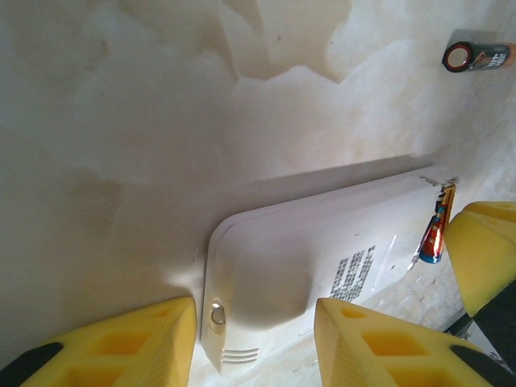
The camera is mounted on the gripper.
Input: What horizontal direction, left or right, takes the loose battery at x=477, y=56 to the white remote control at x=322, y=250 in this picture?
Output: left
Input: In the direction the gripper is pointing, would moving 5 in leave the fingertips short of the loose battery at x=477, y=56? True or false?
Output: false
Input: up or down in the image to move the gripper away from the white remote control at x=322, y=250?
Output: down
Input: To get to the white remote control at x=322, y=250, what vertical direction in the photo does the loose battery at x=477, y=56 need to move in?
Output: down
